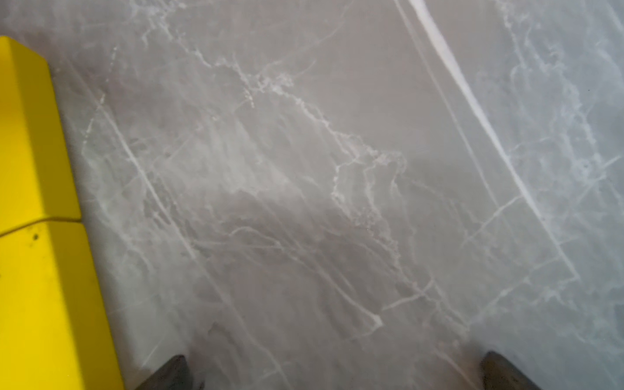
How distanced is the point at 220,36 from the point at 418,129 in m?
0.08

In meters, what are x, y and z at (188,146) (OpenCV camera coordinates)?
(-0.045, -0.017, 0.115)

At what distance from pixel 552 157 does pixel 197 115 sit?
0.13 m

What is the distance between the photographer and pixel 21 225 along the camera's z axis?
100 millimetres

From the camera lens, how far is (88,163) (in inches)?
4.60

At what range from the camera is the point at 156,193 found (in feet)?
0.37

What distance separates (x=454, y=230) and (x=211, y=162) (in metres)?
0.09

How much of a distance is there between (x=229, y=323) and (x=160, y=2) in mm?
119

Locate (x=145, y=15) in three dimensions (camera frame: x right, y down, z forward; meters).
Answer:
(-0.065, -0.066, 0.125)

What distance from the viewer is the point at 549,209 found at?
3.90 inches

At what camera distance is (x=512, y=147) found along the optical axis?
0.10m

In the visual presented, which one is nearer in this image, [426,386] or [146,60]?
[426,386]

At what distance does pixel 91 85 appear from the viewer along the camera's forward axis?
4.80 inches

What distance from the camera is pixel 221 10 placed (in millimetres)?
122

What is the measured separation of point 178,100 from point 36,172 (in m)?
0.05

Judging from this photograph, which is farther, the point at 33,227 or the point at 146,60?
the point at 146,60

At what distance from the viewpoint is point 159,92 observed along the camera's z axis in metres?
0.12

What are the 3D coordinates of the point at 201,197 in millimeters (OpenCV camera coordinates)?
(-40, 1, 112)

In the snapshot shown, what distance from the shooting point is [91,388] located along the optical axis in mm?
92

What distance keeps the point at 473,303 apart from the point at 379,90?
0.262ft

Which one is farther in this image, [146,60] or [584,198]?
[146,60]
